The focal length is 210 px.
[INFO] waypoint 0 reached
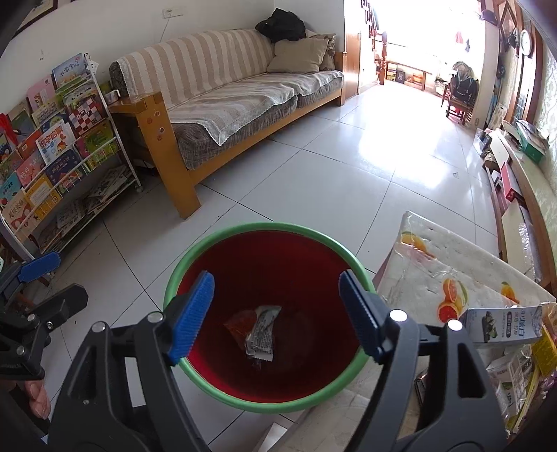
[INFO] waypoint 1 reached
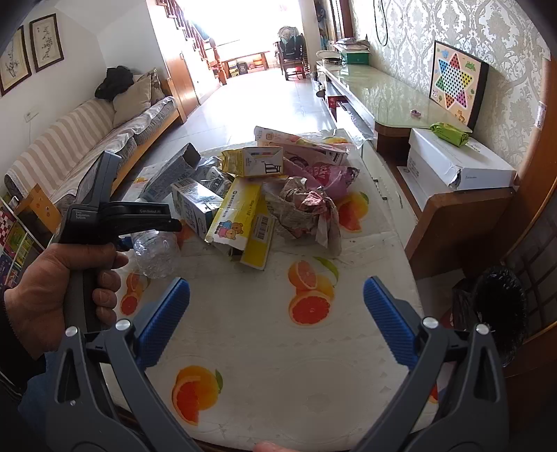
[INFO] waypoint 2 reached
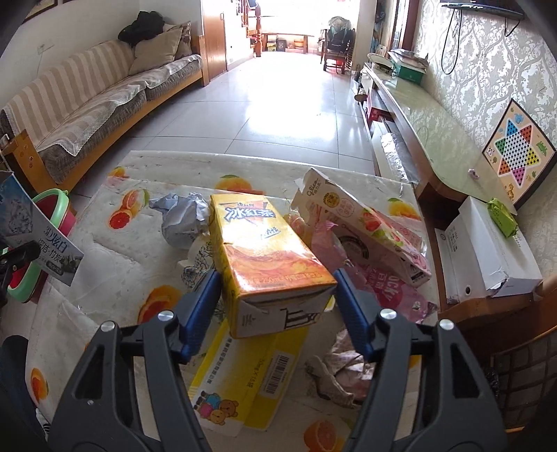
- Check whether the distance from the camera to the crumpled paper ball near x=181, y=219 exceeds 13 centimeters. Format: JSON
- {"result": true}
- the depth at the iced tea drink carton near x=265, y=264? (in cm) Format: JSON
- {"result_cm": 10.1}
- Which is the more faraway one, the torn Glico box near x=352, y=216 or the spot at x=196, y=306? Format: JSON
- {"result": "torn Glico box near x=352, y=216"}
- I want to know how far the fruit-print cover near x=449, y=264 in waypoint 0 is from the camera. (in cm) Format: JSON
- {"result_cm": 24.8}
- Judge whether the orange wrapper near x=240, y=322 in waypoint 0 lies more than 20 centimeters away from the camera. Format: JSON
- {"result": true}
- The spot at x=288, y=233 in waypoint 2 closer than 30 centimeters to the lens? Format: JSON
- {"result": true}
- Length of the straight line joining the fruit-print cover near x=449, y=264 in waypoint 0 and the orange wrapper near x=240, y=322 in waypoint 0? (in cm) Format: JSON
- {"result_cm": 38.2}
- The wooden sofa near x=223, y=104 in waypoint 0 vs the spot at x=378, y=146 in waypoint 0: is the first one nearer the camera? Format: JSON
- {"result": true}
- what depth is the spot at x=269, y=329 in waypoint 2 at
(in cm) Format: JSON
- {"result_cm": 9.6}
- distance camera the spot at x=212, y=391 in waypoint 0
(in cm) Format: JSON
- {"result_cm": 15.1}
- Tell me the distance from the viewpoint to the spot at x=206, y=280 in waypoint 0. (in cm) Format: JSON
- {"result_cm": 10.1}
